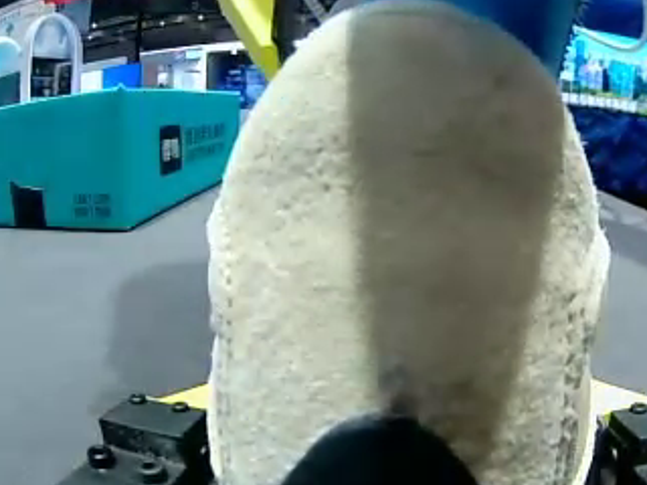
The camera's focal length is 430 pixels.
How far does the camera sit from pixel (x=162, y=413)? 3.1in
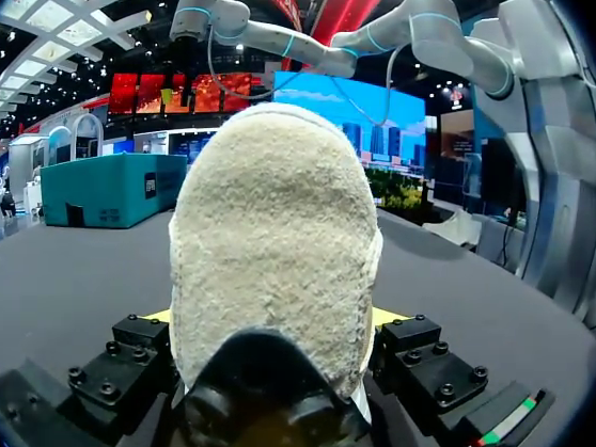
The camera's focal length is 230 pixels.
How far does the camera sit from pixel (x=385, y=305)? 7.0in
